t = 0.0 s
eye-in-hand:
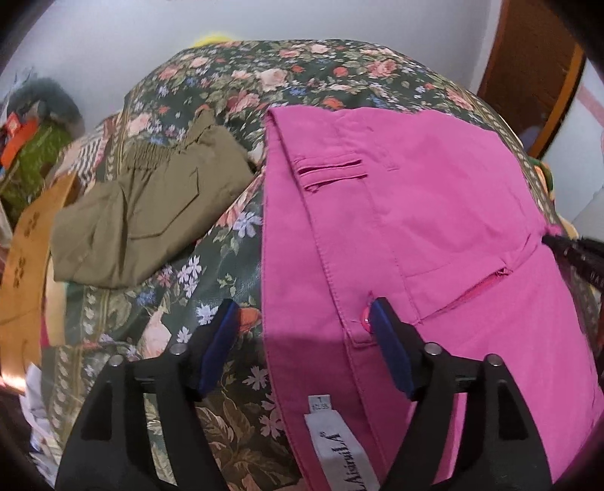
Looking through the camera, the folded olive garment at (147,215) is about 232 millimeters away.
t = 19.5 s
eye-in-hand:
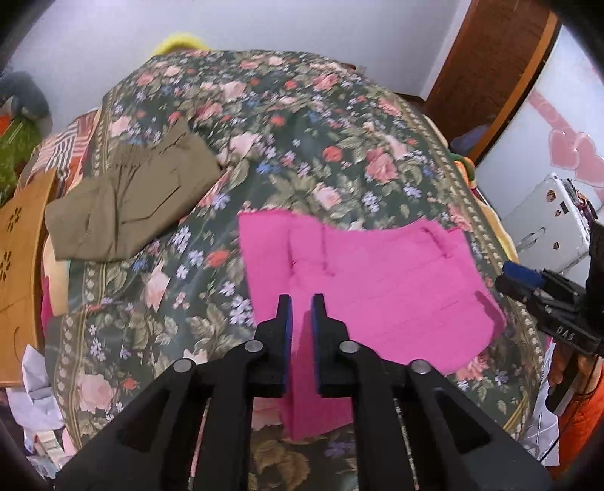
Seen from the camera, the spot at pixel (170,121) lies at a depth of 361 millimeters.
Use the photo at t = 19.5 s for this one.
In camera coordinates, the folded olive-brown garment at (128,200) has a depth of 282 millimeters.
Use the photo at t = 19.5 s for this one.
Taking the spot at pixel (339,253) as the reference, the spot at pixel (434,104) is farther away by 1462 millimeters.
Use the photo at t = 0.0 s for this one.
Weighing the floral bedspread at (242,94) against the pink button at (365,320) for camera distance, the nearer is the pink button.
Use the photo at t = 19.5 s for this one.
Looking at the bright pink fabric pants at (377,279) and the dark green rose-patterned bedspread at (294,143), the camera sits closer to the bright pink fabric pants.
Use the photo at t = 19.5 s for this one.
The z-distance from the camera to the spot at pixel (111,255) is 240 millimeters.
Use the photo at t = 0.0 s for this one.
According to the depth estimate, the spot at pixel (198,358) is 70 millimeters from the camera.
